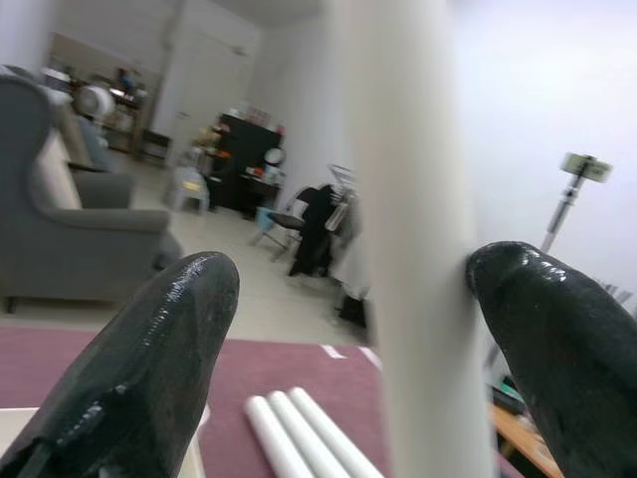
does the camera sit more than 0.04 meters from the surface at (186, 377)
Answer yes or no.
yes
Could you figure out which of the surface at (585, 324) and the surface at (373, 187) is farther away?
Looks like the surface at (373, 187).
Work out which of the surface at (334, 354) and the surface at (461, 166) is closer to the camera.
Closer: the surface at (461, 166)
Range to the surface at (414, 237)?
About 0.095 meters.
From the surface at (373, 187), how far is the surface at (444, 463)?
Close to 0.071 meters.
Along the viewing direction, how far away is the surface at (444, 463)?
It's about 0.101 meters away.
